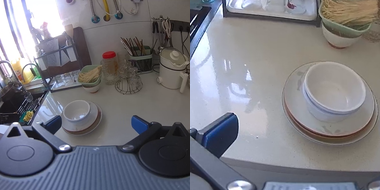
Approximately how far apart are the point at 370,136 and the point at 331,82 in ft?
0.477

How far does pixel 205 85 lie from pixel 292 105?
7.92 inches

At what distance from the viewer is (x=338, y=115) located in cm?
41.6

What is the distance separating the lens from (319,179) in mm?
437

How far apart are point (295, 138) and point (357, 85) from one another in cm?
16.1

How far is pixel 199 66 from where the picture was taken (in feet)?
1.804

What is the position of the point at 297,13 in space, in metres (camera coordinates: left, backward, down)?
(-0.035, -0.684, -0.241)

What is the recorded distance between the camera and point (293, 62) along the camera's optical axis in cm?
59.0

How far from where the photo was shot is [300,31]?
2.184 feet

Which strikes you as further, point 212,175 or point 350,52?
point 350,52

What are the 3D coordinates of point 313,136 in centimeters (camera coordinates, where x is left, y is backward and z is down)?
(-5.1, -43.0, 7.6)

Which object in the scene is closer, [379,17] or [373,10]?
[373,10]

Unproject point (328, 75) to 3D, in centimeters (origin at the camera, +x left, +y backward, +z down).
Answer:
(-9.2, -49.8, -4.0)

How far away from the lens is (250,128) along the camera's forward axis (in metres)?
0.467

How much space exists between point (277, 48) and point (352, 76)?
22.7 cm

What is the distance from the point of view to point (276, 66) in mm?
574

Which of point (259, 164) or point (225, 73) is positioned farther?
point (225, 73)

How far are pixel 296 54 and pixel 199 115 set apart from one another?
0.941ft

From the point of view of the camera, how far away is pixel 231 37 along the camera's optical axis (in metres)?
0.619

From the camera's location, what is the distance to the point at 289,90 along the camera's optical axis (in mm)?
488

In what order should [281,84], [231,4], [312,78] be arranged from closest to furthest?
1. [312,78]
2. [281,84]
3. [231,4]

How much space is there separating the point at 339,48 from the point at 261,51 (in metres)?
0.213

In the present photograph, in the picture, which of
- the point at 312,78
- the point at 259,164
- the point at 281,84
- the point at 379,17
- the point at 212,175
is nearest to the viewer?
the point at 212,175
